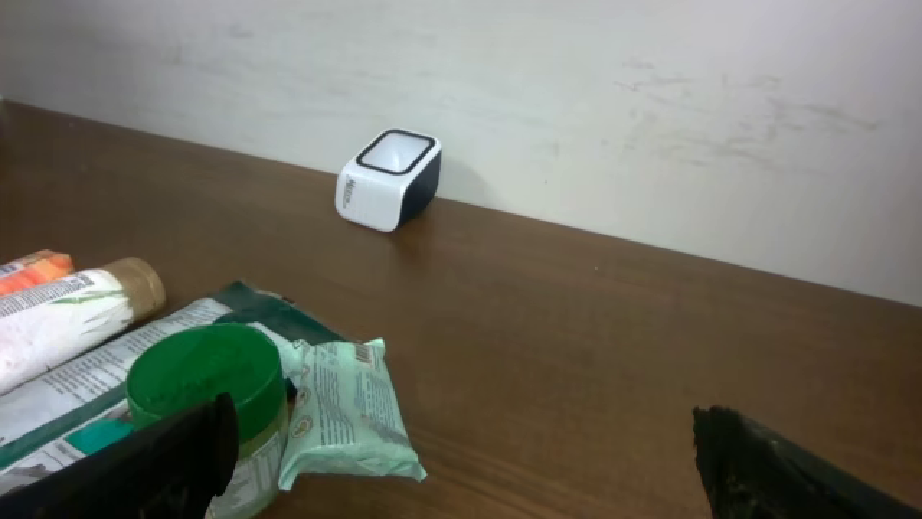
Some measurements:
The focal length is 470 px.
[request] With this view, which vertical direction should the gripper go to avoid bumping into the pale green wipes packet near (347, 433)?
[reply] up
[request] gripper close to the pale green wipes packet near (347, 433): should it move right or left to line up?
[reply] left
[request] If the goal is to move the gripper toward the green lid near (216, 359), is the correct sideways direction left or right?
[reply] left
